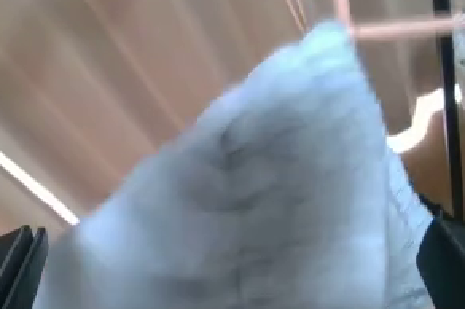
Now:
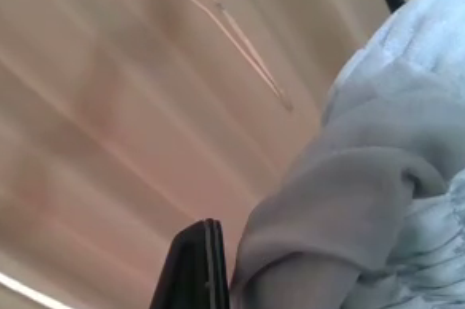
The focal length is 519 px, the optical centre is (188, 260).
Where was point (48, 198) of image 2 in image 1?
[42, 69]
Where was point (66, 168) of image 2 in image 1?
[67, 42]
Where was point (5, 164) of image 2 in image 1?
[5, 22]
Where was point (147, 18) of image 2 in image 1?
out of view
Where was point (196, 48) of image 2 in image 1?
out of view
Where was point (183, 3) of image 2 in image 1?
out of view
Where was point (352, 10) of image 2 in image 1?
out of view
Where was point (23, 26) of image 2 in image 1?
out of view
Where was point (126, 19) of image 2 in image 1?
out of view
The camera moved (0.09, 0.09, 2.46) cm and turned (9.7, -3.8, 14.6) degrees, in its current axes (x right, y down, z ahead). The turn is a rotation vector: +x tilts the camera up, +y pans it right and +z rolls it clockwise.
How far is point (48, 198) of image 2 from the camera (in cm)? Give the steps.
In image 1: (42, 69)
Lens distortion: small
Without the rotation = (42, 69) rotated by (-9.7, 3.8, -14.6) degrees = (53, 201)
Disparity in x = 53 - 48 = 5 px, too small to triangulate
Estimated depth ≈ 80.2 cm
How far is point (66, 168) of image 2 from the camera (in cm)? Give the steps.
In image 1: (67, 42)
Lens distortion: small
Without the rotation = (67, 42) rotated by (-9.7, 3.8, -14.6) degrees = (71, 171)
Disparity in x = 71 - 66 = 5 px, too small to triangulate
Estimated depth ≈ 79.5 cm
